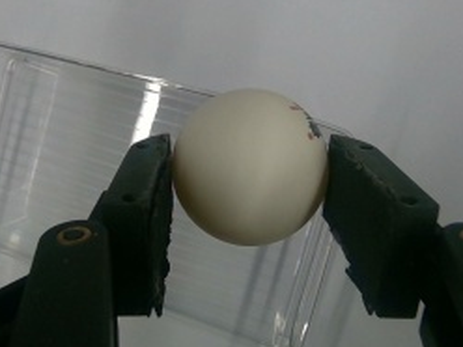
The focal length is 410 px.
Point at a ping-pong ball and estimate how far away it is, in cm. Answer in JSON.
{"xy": [249, 165], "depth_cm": 8.0}
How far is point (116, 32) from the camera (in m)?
0.304
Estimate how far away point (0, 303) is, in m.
0.062
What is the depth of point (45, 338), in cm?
4.7
